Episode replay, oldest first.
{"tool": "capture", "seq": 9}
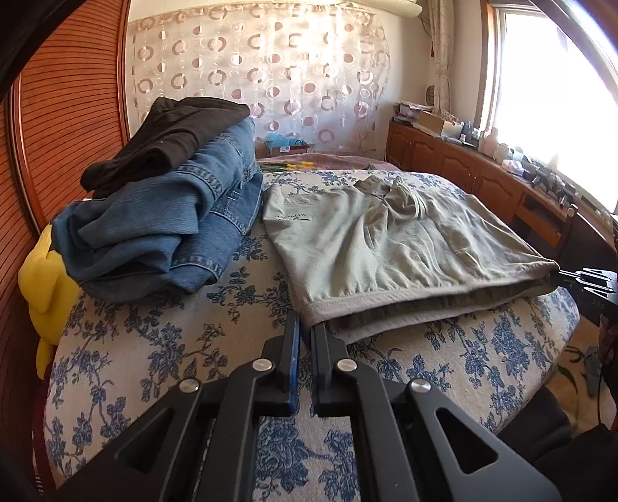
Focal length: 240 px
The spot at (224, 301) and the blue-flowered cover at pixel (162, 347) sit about 0.07 m from each other.
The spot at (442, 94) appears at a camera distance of 1.50 m.
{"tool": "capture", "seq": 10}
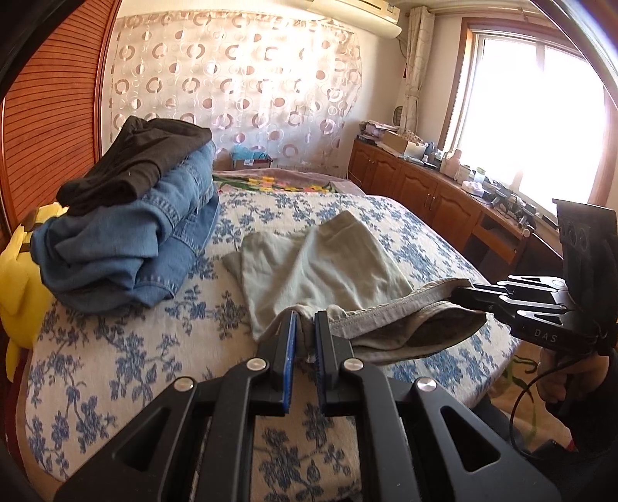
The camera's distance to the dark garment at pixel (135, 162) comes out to 0.16 m.
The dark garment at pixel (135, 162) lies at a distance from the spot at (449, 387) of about 0.37 m.
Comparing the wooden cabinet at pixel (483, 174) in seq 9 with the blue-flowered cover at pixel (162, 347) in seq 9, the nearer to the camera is the blue-flowered cover.
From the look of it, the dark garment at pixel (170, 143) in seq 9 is 0.14 m from the camera.
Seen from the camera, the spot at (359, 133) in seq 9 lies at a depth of 1.97 m.
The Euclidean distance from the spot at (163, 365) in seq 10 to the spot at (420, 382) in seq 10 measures 0.19 m.
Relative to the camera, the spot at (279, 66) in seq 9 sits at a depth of 1.48 m.
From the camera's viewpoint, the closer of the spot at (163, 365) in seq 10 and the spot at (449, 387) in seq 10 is the spot at (163, 365) in seq 10.
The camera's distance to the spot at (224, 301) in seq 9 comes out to 0.19 m.
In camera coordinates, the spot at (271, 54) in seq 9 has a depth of 1.39 m.
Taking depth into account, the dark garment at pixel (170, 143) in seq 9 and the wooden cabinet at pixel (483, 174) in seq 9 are 1.62 m apart.
